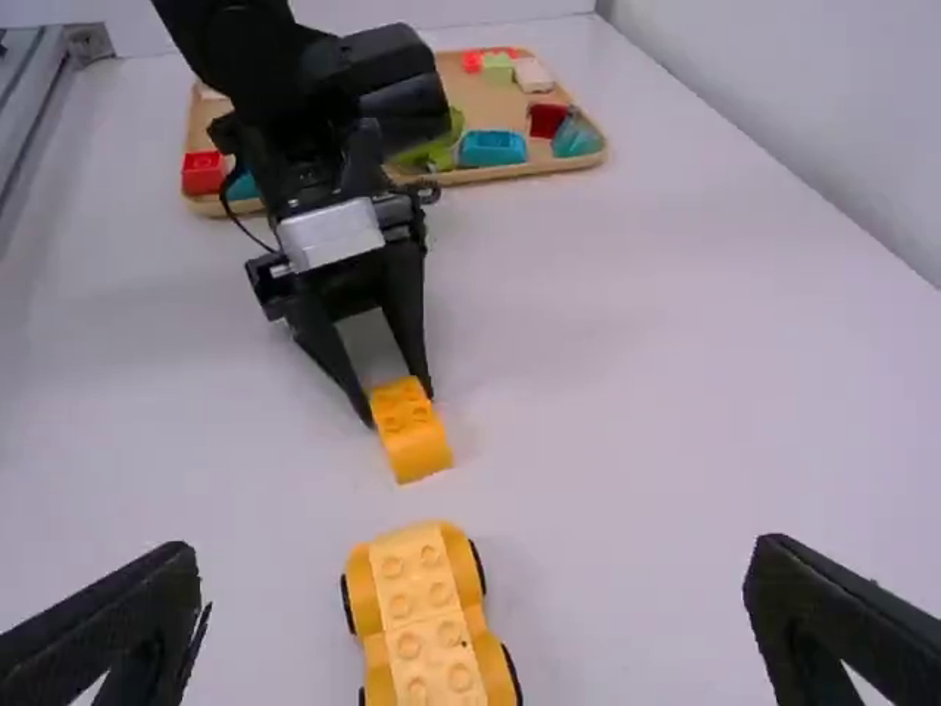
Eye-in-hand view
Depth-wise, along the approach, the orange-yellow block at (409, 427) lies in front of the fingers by 19.0 cm.
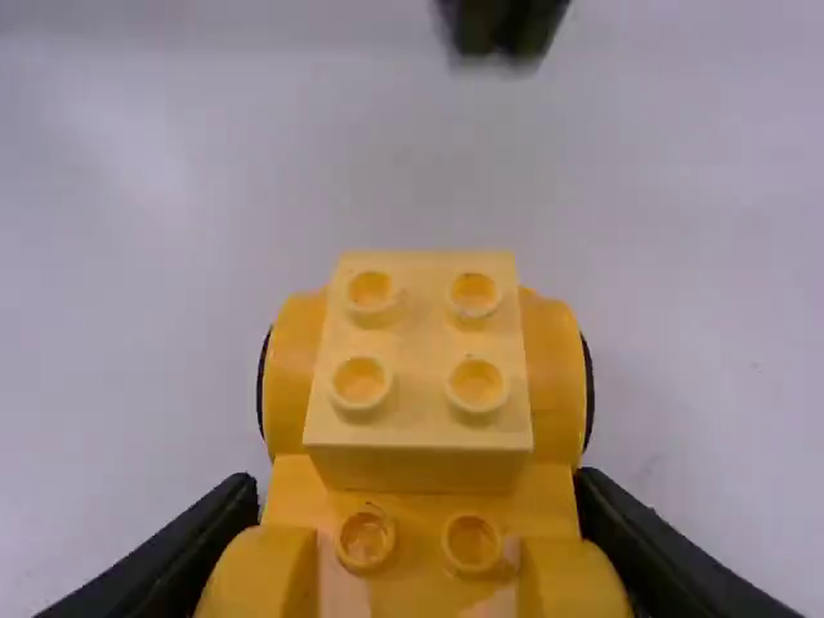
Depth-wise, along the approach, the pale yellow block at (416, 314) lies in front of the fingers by 0.6 cm.
